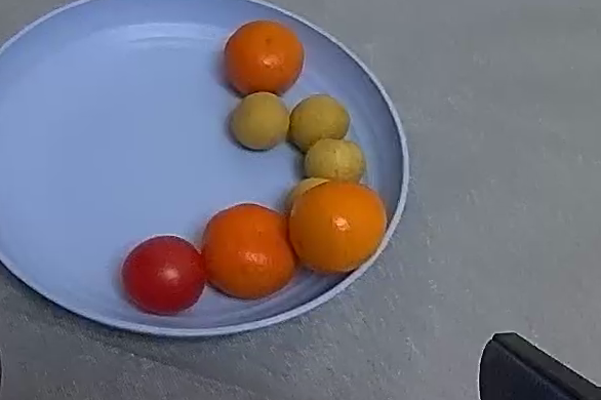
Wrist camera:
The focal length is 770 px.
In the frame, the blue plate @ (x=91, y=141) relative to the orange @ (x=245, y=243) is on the left.
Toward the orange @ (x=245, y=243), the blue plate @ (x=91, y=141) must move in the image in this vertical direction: down.
